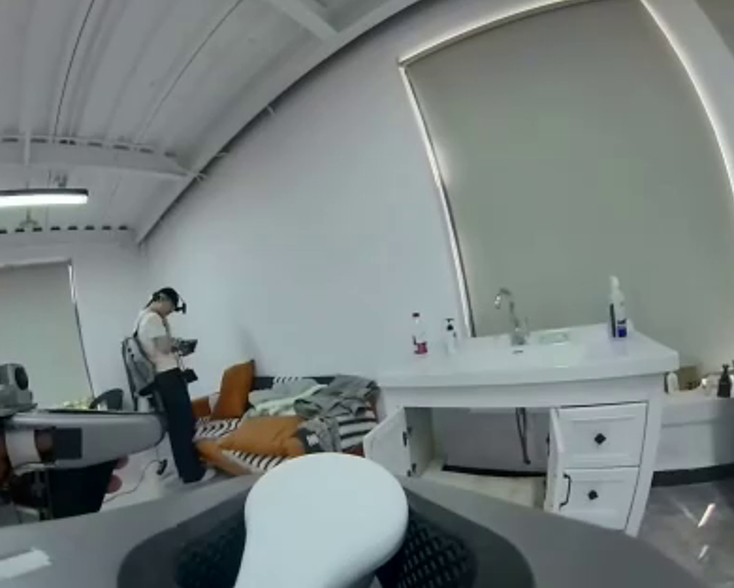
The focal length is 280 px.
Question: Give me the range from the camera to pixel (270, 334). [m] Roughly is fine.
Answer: 2.1 m

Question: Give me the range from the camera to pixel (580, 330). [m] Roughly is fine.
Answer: 1.1 m

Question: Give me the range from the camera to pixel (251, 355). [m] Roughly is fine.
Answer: 2.2 m

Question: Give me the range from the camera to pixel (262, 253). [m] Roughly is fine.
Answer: 2.1 m

